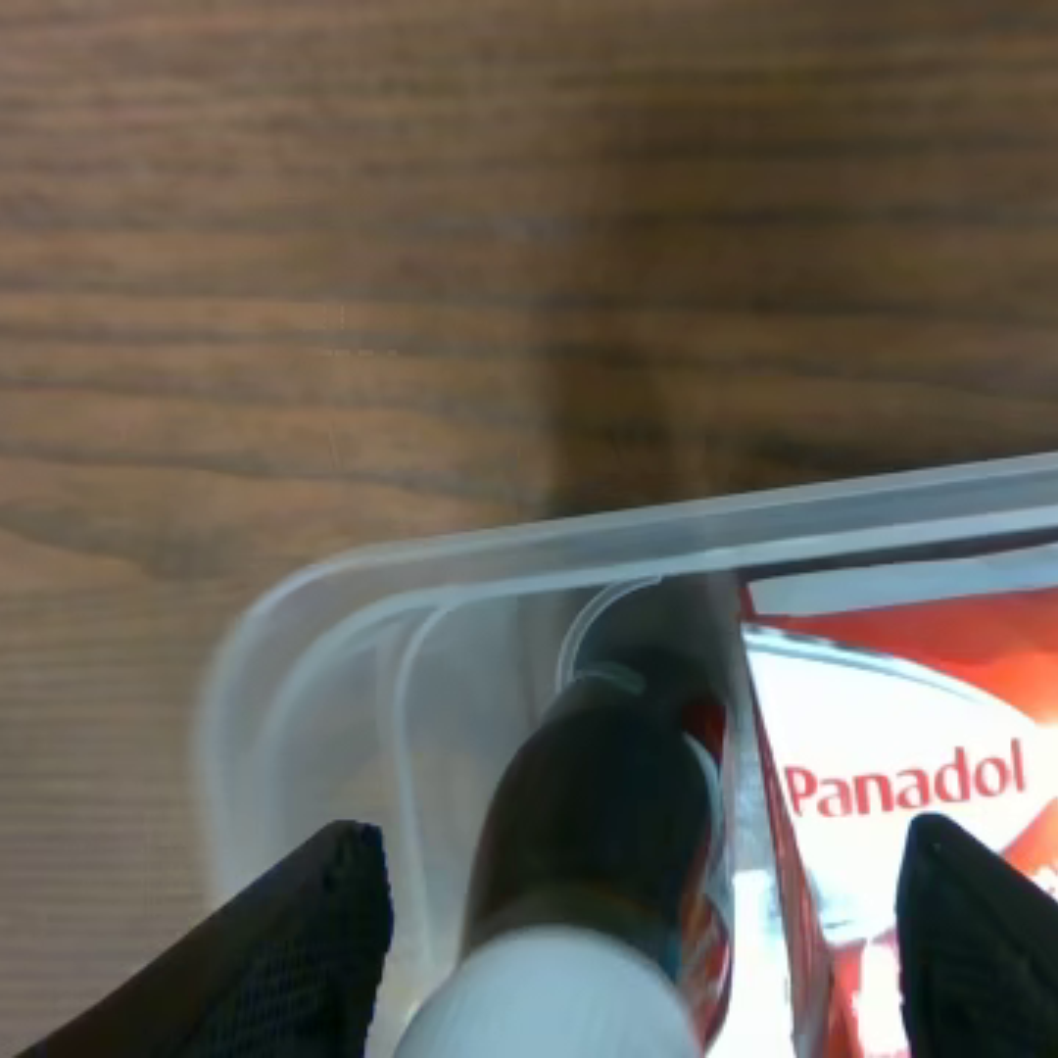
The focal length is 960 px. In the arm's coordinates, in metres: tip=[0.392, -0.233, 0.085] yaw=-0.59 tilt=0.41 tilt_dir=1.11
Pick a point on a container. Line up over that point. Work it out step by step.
Container: pixel (392, 662)
Where the gripper would land: (610, 869)
Offset right in the image ≈ -0.049 m
Offset up in the image ≈ 0.002 m
Image right, in the arm's axes = (cos(yaw), sin(yaw)) = (cos(-0.59), sin(-0.59)) = (0.831, -0.556)
Image up, in the arm's axes = (-sin(yaw), cos(yaw)) = (0.556, 0.831)
Move = offset right · image right + offset up · image up = -0.049 · (0.831, -0.556) + 0.002 · (0.556, 0.831) = (-0.040, 0.029) m
Goal = tip + move = (0.392, -0.233) + (-0.040, 0.029) = (0.352, -0.204) m
Distance to move = √((-0.040)² + 0.029²) = 0.049 m
Already lined up (within 0.02 m)? 0.049 ≥ 0.02, so no
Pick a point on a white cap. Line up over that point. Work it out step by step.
White cap: pixel (556, 994)
Where the gripper would land: (610, 869)
Offset right in the image ≈ -0.003 m
Offset up in the image ≈ -0.004 m
Image right, in the arm's axes = (cos(yaw), sin(yaw)) = (cos(-0.59), sin(-0.59)) = (0.831, -0.556)
Image up, in the arm's axes = (-sin(yaw), cos(yaw)) = (0.556, 0.831)
Move = offset right · image right + offset up · image up = -0.003 · (0.831, -0.556) + (-0.004) · (0.556, 0.831) = (-0.005, -0.002) m
Goal = tip + move = (0.392, -0.233) + (-0.005, -0.002) = (0.387, -0.235) m
Distance to move = √((-0.005)² + (-0.002)²) = 0.005 m
Already lined up (within 0.02 m)? 0.005 < 0.02, so yes
